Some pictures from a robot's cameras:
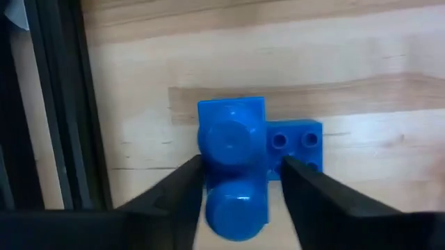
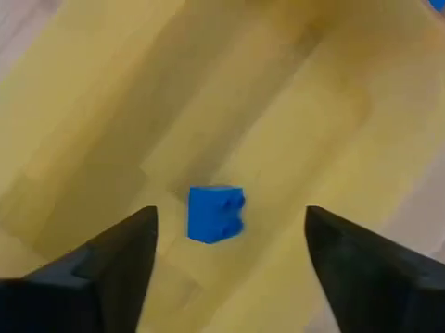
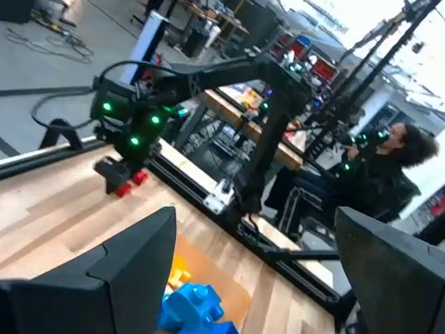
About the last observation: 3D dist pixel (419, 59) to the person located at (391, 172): 325.7 centimeters
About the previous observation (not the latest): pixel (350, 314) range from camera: 8.1 centimeters
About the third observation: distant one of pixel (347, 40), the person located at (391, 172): Pixel (347, 40)
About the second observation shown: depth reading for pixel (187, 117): 20.4 centimeters
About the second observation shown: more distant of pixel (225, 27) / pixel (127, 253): Pixel (225, 27)
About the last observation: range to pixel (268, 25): 453.6 centimeters
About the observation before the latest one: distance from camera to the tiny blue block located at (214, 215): 18.3 centimeters
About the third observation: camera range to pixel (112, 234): 57.0 centimeters
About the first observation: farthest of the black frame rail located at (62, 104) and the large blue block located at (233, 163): The black frame rail
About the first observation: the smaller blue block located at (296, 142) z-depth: 12.3 centimeters
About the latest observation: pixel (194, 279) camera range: 59.3 centimeters
